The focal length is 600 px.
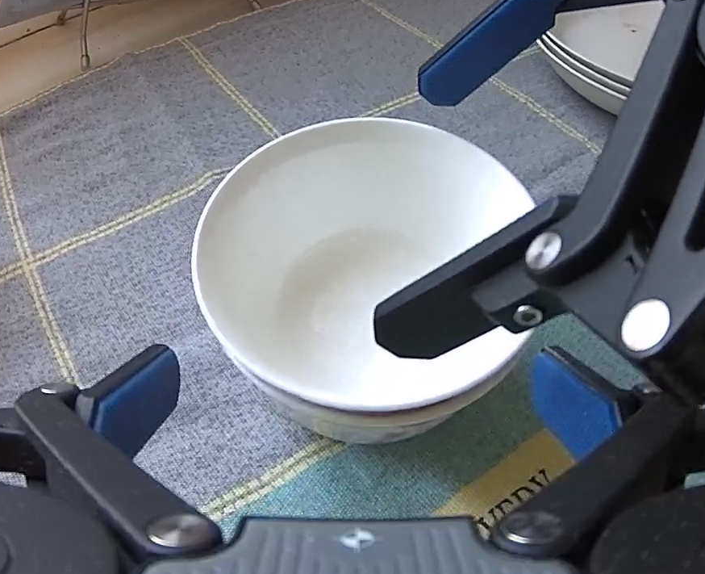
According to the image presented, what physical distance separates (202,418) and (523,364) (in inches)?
5.24

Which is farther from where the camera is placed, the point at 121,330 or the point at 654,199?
the point at 121,330

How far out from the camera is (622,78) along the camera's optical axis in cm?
31.1

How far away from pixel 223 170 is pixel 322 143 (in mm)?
140

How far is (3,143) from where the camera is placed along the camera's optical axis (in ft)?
1.092

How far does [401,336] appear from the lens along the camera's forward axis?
0.128 metres

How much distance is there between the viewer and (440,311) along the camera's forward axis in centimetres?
12.1

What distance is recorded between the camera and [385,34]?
413 mm

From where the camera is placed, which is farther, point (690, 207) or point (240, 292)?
point (240, 292)

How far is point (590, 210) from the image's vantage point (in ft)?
0.301

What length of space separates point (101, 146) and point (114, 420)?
264 mm

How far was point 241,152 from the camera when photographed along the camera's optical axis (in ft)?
1.071

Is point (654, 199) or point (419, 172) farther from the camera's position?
point (419, 172)

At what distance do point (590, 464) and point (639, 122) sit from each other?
57 mm

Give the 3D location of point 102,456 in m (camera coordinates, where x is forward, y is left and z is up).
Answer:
(0.081, 0.036, -0.026)

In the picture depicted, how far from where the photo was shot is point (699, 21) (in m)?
0.090

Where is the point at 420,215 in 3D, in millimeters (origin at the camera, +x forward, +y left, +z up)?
(191, -22, 23)
